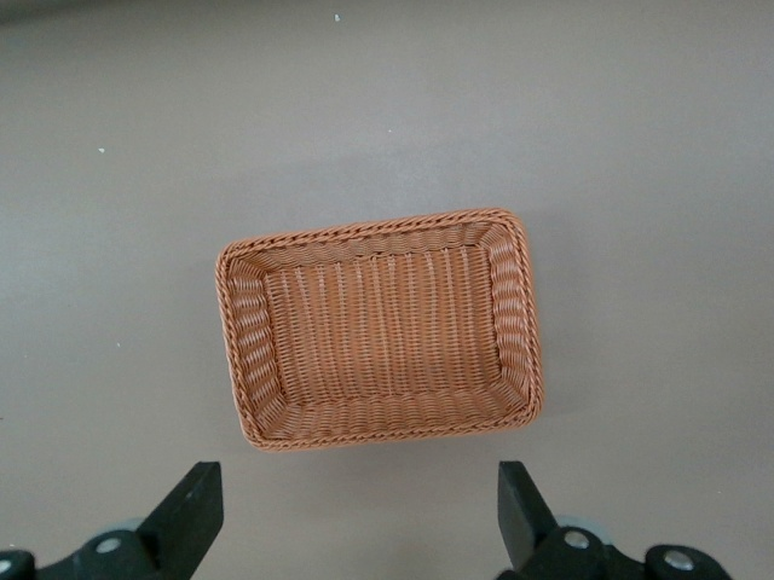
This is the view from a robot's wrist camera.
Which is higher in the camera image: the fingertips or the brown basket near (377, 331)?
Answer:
the brown basket near (377, 331)
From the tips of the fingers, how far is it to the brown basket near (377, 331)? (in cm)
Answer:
~41.1 centimetres
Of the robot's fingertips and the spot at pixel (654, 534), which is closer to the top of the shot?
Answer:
the robot's fingertips
